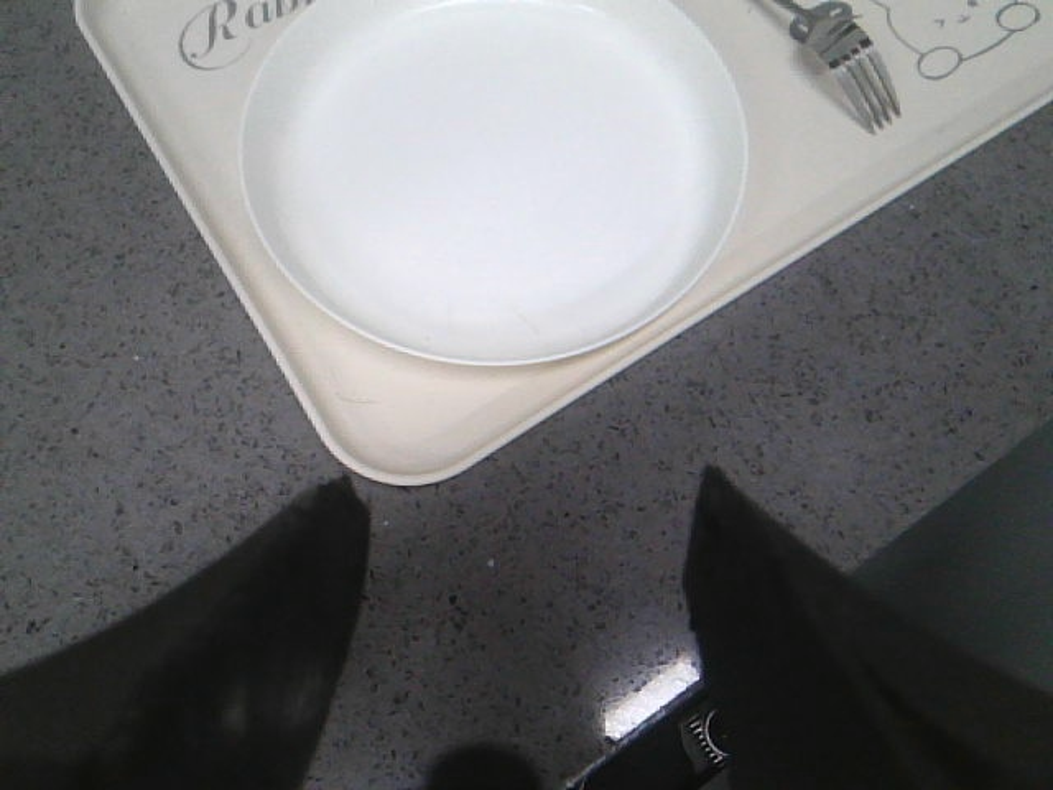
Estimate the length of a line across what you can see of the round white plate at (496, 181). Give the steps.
Real size ≈ 18.1 cm
Edge pixels: (244, 181), (742, 181)
Apparent size = 742 - 244 = 498 px
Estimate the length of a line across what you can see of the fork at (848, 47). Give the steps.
Real size ≈ 2.1 cm
Edge pixels: (827, 65), (866, 34)
Apparent size = √((866 - 827)² + (65 - 34)²) = 50 px
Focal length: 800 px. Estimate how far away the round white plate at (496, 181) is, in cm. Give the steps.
Depth = focal length × real size / apparent size = 800 × 18.1 / 498 = 29.1 cm
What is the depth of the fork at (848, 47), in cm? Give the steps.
Depth = focal length × real size / apparent size = 800 × 2.1 / 50 = 33.6 cm
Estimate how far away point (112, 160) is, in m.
0.315
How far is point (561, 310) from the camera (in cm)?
29.0
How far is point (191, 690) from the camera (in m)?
0.074
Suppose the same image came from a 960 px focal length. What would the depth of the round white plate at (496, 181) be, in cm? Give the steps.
Depth = focal length × real size / apparent size = 960 × 18.1 / 498 = 34.9 cm
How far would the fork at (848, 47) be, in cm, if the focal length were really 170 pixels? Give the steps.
Depth = focal length × real size / apparent size = 170 × 2.1 / 50 = 7.1 cm
